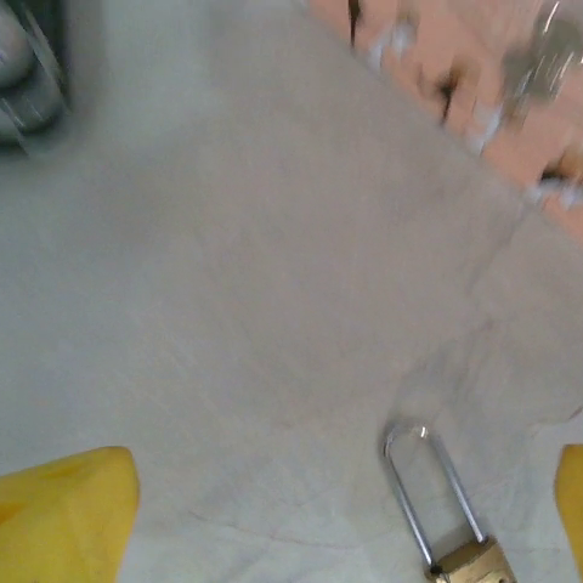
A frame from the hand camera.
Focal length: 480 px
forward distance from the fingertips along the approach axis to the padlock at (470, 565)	4.8 cm
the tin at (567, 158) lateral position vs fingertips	right: 9.1 cm
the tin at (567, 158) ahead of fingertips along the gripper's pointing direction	12.8 cm
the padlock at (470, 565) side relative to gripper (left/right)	right
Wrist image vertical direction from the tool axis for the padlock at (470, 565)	down
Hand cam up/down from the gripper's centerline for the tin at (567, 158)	up
